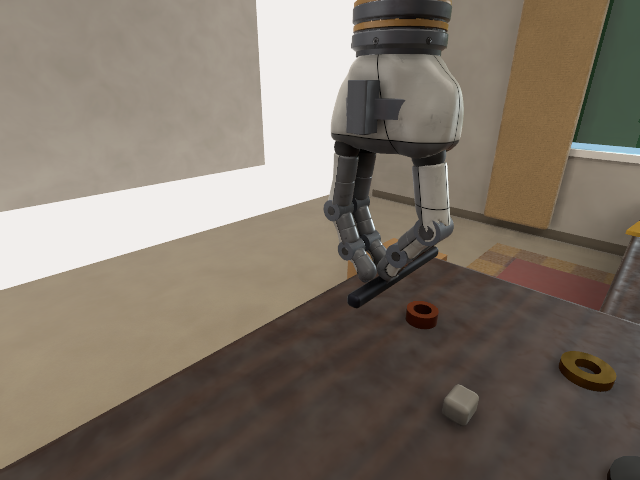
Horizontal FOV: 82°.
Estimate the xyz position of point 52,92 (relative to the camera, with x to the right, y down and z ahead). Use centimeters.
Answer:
(-261.3, -144.1, 356.5)

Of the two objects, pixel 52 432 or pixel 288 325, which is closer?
pixel 288 325

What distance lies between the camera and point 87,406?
4.596 feet

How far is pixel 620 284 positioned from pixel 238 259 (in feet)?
6.87

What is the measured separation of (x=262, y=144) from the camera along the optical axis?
18.183 feet

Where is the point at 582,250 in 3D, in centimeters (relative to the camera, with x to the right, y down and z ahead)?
(198.0, 7.9, 275.2)

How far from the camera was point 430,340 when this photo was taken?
0.53 meters

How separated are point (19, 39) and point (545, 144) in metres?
4.55

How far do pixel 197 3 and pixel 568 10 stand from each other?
385.2cm

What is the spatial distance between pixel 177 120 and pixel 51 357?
3.54 m

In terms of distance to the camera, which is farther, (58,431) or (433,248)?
(58,431)

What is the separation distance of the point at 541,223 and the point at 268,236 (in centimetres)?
215.5

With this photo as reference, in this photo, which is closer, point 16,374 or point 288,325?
point 288,325

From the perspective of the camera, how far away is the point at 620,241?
8.600ft

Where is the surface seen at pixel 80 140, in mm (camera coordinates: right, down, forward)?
(-2520, -1047, 3839)

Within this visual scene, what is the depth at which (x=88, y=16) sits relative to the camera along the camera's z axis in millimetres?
3606

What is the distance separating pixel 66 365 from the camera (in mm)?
1605

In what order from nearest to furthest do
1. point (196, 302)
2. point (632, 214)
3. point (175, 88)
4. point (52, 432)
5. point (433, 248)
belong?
point (433, 248)
point (52, 432)
point (196, 302)
point (632, 214)
point (175, 88)

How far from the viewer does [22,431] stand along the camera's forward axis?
4.262 ft

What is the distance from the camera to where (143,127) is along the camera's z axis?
13.954 feet

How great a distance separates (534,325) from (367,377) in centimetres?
29.1

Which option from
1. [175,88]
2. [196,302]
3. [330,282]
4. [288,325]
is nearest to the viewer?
[288,325]

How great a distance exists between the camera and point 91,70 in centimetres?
374.3
